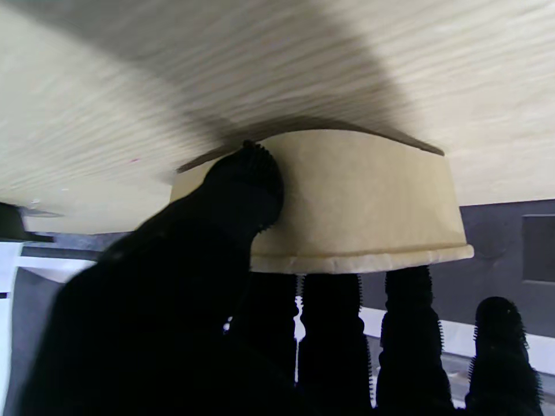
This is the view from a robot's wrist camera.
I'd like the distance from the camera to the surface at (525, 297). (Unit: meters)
about 0.236 m

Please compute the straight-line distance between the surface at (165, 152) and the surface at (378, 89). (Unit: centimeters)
about 10.5 cm

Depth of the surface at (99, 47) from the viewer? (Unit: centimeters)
about 8.0 cm

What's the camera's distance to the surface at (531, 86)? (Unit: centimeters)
about 8.4 cm

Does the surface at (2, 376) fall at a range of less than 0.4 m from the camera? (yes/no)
no

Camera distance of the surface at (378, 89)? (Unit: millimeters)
about 92 mm

